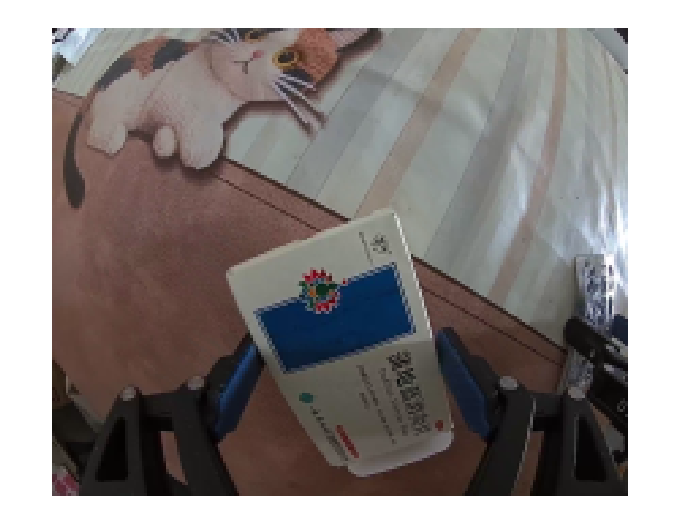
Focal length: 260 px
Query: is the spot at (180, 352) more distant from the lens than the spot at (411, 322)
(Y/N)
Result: Y
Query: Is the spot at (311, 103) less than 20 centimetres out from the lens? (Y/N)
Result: Y
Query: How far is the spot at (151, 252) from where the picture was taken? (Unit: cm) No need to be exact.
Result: 16 centimetres.
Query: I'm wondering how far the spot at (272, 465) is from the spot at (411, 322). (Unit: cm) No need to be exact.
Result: 20 centimetres
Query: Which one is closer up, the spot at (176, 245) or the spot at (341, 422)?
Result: Going with the spot at (341, 422).
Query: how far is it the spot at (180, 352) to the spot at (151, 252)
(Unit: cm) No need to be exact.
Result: About 8 centimetres apart.
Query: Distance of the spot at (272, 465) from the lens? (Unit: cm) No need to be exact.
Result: It's roughly 18 centimetres from the lens.
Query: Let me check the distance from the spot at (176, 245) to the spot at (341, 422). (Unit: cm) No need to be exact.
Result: Straight line: 15 centimetres.
